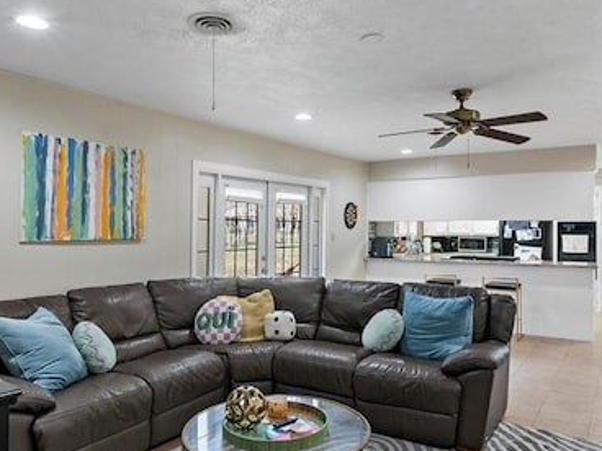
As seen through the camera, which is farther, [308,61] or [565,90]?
[565,90]

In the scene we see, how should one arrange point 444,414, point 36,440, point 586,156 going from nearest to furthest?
point 36,440, point 444,414, point 586,156

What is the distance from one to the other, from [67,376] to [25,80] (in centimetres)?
211

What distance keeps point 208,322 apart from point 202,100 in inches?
72.1

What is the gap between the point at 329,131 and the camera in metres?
5.63

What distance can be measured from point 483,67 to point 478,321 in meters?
1.80

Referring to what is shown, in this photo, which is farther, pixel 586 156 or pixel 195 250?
pixel 586 156

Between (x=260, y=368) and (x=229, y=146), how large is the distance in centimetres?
252

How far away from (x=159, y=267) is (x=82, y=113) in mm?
1474

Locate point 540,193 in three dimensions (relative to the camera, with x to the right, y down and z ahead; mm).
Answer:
(3177, -424, 6797)

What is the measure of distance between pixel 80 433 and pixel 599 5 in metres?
3.36

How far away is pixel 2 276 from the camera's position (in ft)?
11.7

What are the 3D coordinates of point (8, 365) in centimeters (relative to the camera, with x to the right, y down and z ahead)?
(-165, 79, 295)

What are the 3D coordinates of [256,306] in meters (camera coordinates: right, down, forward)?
(-0.38, 0.69, 4.40)

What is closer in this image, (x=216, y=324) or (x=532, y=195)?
(x=216, y=324)

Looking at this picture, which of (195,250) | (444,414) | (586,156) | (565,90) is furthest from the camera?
(586,156)

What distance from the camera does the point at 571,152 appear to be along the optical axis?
6538mm

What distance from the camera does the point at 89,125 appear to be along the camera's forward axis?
13.6 feet

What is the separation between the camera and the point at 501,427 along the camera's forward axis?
3.58 m

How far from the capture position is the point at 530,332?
6.75 meters

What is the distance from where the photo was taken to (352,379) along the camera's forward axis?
11.7 feet

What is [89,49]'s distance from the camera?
313 cm

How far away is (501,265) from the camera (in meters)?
6.91
